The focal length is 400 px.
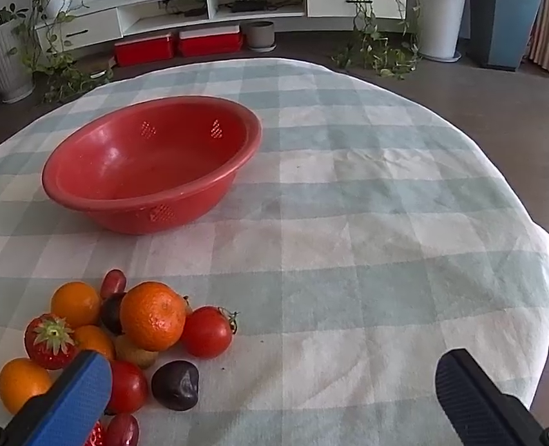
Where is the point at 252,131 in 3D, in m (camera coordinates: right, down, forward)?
(-0.019, -0.077, 0.327)

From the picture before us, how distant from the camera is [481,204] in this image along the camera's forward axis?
0.326 meters

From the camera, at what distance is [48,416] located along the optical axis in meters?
0.068

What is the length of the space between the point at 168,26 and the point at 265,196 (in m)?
1.949

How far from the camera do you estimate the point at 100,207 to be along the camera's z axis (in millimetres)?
252

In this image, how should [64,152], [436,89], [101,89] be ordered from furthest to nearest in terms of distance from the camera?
[436,89], [101,89], [64,152]

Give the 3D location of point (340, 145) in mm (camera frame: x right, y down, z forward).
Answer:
(70, -81, 409)

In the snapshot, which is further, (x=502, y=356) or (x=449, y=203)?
(x=449, y=203)

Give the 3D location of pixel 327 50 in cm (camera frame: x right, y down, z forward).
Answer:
(29.0, -94.3, 200.3)

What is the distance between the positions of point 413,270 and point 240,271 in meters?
0.128

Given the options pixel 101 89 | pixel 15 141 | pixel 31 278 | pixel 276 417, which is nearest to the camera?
pixel 276 417

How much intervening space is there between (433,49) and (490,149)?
901 mm

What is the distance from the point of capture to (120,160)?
1.268 feet

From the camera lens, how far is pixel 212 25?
2.000m

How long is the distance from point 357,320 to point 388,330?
0.069ft

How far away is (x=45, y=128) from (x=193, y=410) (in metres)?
0.481

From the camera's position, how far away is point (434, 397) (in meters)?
0.203

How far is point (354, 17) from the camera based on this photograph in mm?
1822

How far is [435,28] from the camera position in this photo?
1791mm

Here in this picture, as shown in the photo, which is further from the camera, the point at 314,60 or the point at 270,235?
the point at 314,60

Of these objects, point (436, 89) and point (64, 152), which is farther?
point (436, 89)

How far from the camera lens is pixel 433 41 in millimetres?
1851

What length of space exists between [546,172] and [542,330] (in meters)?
1.287
